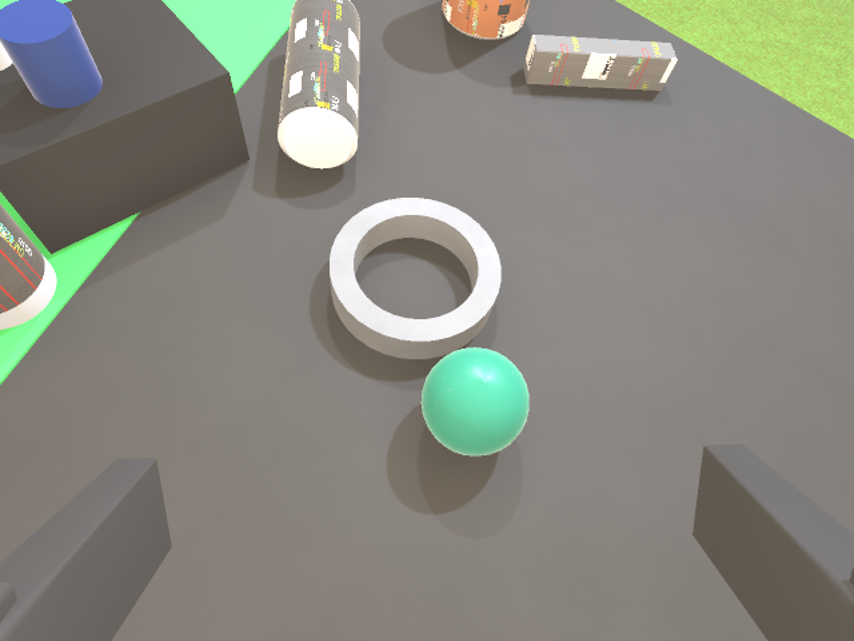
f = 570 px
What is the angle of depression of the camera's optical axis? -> about 61 degrees
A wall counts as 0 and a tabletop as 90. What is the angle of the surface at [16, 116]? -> about 90 degrees
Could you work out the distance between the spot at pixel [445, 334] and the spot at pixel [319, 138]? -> about 16 cm
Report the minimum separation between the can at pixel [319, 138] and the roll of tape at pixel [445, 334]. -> about 5 cm
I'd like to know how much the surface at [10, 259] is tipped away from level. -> about 90 degrees
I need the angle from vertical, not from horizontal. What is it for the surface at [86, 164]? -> about 0 degrees
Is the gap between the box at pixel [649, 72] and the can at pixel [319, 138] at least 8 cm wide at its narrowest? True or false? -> true
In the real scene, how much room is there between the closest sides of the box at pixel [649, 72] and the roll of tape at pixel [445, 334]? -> about 17 cm
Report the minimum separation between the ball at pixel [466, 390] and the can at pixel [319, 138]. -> about 17 cm
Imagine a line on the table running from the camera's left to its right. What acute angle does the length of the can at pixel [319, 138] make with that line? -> about 87 degrees
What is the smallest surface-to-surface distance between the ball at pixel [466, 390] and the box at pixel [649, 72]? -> about 27 cm
